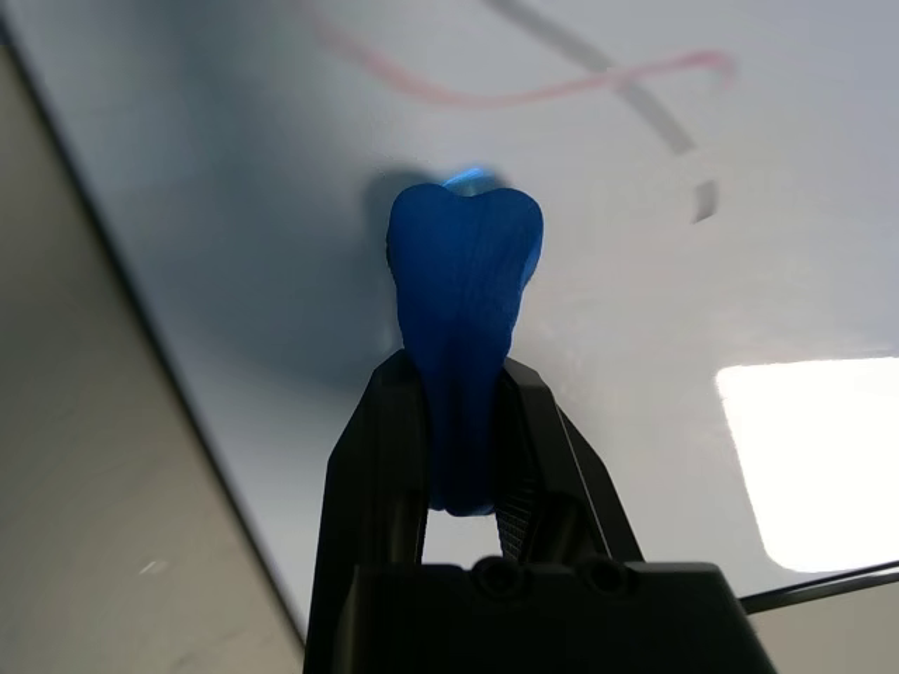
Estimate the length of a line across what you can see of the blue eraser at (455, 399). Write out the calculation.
Real span: about 7.1 cm
Endpoints: (449, 513), (467, 197)
Span in the image = sqrt((467 - 449)^2 + (513 - 197)^2) = 317 px
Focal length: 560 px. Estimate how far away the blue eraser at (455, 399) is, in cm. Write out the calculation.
Distance = focal length * real span / span in the image = 560 * 7.1 / 317 = 12.5 cm
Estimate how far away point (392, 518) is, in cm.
8.3
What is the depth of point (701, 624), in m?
0.060
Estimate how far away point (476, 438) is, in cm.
12.1
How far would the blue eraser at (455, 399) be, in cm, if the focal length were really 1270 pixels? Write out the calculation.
Distance = focal length * real span / span in the image = 1270 * 7.1 / 317 = 28.4 cm
